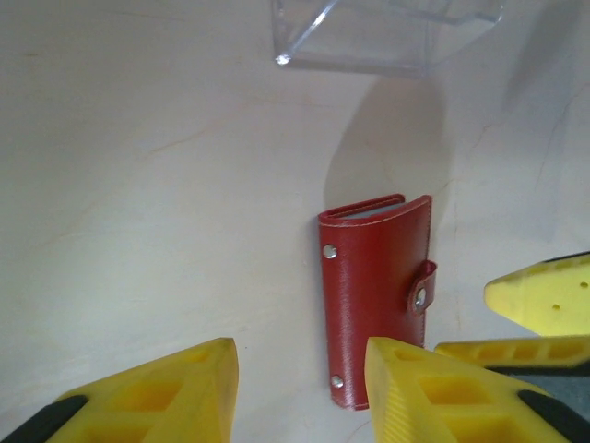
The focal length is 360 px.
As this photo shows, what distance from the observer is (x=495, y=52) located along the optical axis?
10.12 inches

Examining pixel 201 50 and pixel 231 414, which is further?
pixel 201 50

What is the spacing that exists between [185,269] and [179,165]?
0.043 meters

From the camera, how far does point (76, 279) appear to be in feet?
0.418

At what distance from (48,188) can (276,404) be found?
0.145 m

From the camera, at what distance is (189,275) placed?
0.151 metres

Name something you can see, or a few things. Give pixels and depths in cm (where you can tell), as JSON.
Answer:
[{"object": "clear plastic tray", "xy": [388, 32]}, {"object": "card holder", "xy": [372, 296], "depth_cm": 18.1}]

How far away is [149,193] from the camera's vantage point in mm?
138

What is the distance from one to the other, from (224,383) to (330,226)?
103mm

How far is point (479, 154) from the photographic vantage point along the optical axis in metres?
0.263

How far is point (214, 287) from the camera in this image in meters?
0.158

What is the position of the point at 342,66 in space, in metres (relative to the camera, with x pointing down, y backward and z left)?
(-0.077, -0.181, -0.024)

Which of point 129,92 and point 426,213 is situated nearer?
point 129,92

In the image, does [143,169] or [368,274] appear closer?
[143,169]

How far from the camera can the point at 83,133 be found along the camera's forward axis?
0.123 meters

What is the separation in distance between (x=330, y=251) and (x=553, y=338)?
92 mm

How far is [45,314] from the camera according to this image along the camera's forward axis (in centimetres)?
12.4

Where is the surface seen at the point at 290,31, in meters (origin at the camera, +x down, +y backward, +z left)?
(-0.085, -0.162, 0.002)
